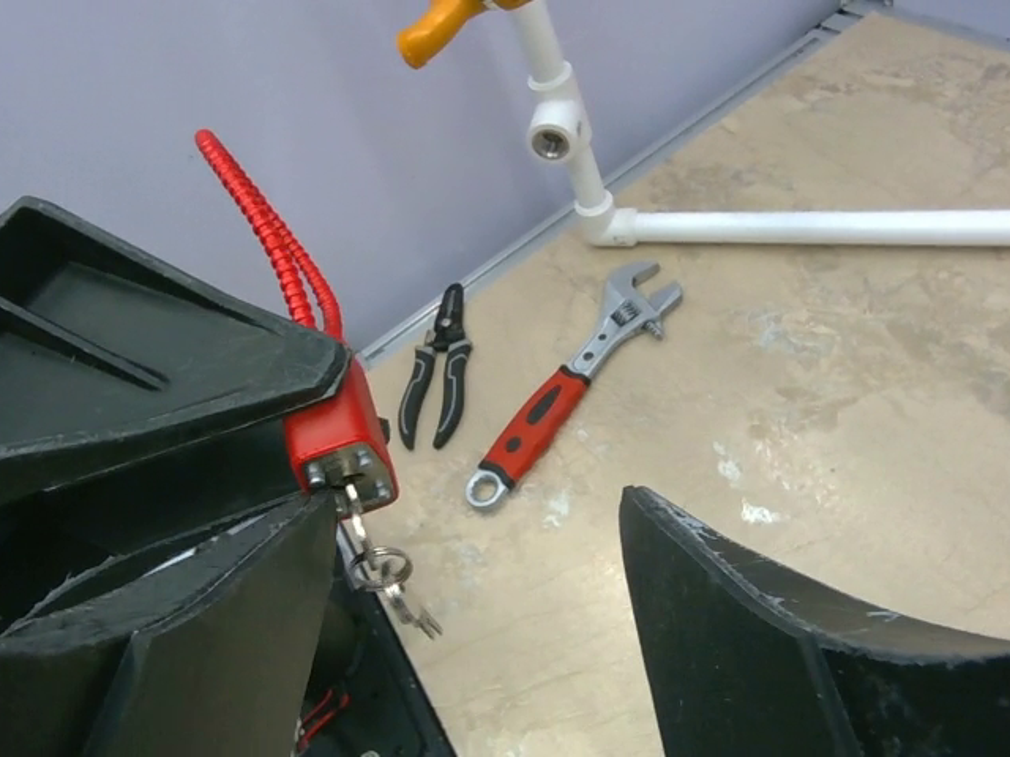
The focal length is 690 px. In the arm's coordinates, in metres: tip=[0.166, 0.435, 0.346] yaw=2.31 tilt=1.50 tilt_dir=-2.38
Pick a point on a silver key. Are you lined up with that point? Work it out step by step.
Silver key: pixel (355, 507)
Going straight down, the gripper lands: below the picture
Offset right in the picture ~ -0.023 m
Offset up in the picture ~ 0.000 m
Picture right, in the arm's axes = (cos(yaw), sin(yaw)) = (cos(2.31), sin(2.31)) = (-0.674, 0.739)
Picture up, in the arm's axes = (-sin(yaw), cos(yaw)) = (-0.739, -0.674)
Move = offset right * picture right + offset up * picture up = -0.023 * (-0.674, 0.739) + 0.000 * (-0.739, -0.674) = (0.016, -0.017) m
Target = tip + move = (0.166, 0.435) + (0.016, -0.017) = (0.182, 0.418) m
Length of the move = sqrt(0.016**2 + (-0.017)**2) = 0.023 m
Lined up (within 0.02 m)? 0.023 >= 0.02, so no
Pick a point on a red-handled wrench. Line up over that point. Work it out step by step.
Red-handled wrench: pixel (570, 387)
Going straight down, the gripper lands: below the picture
Offset right in the picture ~ -0.034 m
Offset up in the picture ~ 0.266 m
Picture right, in the arm's axes = (cos(yaw), sin(yaw)) = (cos(2.31), sin(2.31)) = (-0.674, 0.739)
Picture up, in the arm's axes = (-sin(yaw), cos(yaw)) = (-0.739, -0.674)
Move = offset right * picture right + offset up * picture up = -0.034 * (-0.674, 0.739) + 0.266 * (-0.739, -0.674) = (-0.174, -0.204) m
Target = tip + move = (0.166, 0.435) + (-0.174, -0.204) = (-0.008, 0.231) m
Length of the move = sqrt((-0.174)**2 + (-0.204)**2) = 0.268 m
Already lined up (within 0.02 m)? 0.268 >= 0.02, so no
